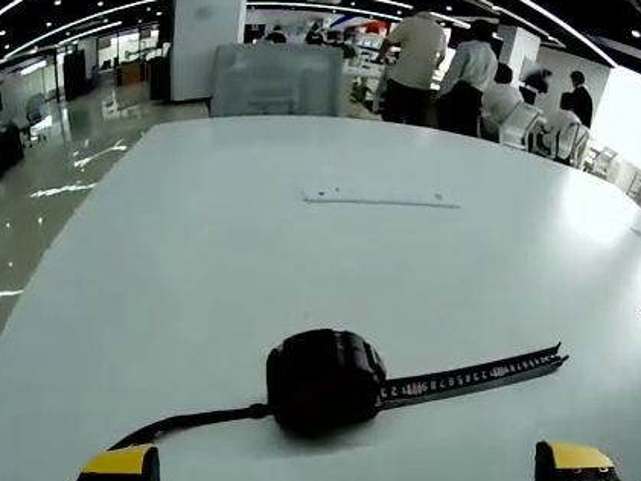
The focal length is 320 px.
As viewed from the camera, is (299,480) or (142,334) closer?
(299,480)

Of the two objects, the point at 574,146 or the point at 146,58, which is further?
the point at 146,58

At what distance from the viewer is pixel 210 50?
14.349 feet

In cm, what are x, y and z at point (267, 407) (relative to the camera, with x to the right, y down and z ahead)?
(-4.7, 13.5, 23.9)

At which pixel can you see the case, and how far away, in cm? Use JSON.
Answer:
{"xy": [326, 379], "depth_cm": 19.5}

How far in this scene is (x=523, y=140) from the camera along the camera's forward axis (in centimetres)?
277.2

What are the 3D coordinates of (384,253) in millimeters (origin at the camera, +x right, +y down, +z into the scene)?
(85, 17, 429)

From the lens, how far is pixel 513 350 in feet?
0.998

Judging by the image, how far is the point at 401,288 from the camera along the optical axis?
0.376 m

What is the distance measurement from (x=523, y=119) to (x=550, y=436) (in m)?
3.312

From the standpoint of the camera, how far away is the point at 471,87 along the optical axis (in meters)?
2.384

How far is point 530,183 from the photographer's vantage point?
805mm

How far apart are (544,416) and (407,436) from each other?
0.156 meters

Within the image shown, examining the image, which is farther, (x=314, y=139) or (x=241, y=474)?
(x=314, y=139)

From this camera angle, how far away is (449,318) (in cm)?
34.0

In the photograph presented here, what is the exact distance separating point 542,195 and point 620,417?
67.9cm

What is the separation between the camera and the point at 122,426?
20.6cm

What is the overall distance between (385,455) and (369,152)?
670 millimetres
